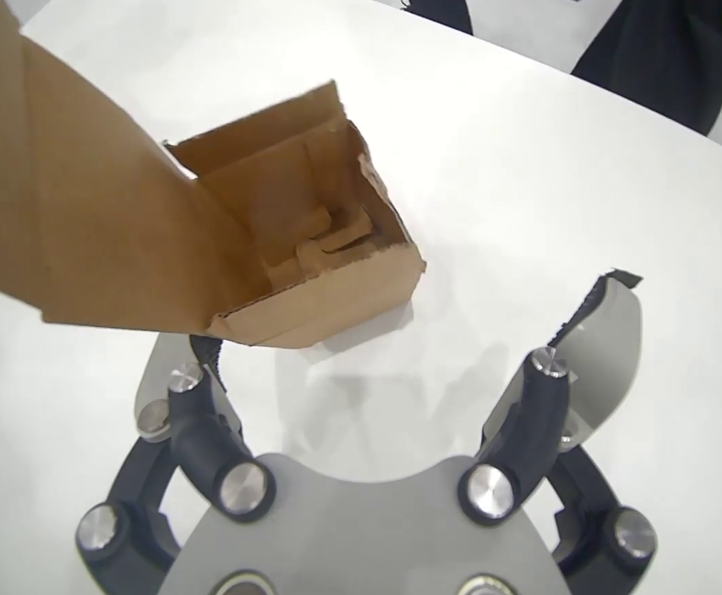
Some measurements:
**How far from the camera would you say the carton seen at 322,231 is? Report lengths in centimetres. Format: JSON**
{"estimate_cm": 21.8}

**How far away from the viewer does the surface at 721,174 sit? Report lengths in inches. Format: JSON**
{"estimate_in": 8.3}

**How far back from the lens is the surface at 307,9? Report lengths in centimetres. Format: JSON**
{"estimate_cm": 27.6}

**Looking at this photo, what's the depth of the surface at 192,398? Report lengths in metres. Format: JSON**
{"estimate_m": 0.085}

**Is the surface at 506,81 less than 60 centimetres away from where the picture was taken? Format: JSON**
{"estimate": true}

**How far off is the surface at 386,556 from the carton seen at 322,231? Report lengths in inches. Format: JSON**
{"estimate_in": 7.4}

